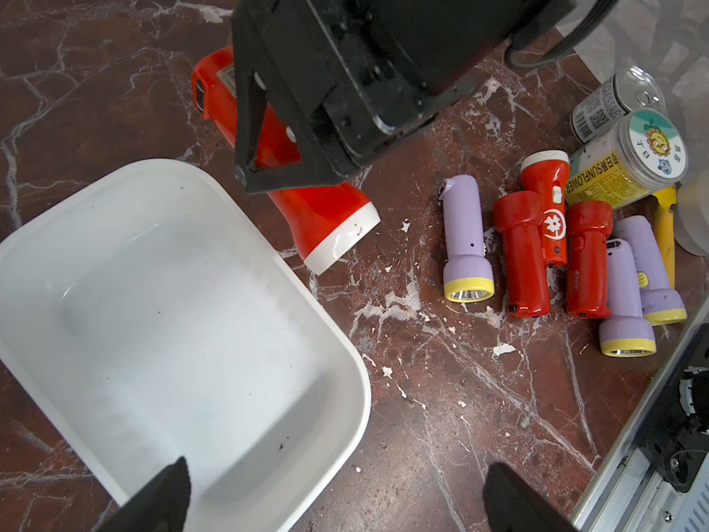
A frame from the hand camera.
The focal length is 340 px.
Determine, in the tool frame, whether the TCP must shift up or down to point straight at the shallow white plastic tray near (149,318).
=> Down.
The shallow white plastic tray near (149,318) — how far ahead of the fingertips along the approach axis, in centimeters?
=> 17.4 centimeters.
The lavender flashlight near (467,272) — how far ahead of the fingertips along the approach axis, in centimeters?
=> 22.6 centimeters.
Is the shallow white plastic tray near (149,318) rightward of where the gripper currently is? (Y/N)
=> N.
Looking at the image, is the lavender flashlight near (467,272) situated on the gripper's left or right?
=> Right.
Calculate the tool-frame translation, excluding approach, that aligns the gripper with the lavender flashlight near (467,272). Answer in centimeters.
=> 12.3 centimeters to the right / 4.3 centimeters down.
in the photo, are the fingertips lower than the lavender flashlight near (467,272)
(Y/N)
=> Y.
